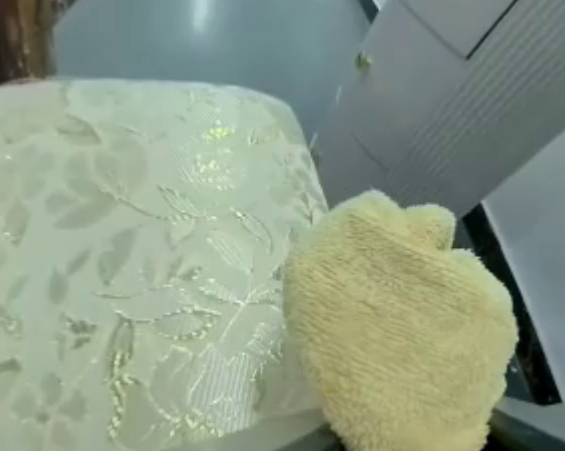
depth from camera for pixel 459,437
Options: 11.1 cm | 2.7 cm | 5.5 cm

5.5 cm

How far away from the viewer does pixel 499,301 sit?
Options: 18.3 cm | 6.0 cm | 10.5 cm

6.0 cm

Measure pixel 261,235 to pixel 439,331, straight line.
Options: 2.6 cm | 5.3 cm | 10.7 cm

10.7 cm

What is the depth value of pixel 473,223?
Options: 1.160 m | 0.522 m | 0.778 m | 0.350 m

0.778 m

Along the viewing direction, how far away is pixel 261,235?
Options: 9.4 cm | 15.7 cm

15.7 cm

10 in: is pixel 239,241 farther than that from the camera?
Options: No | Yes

No

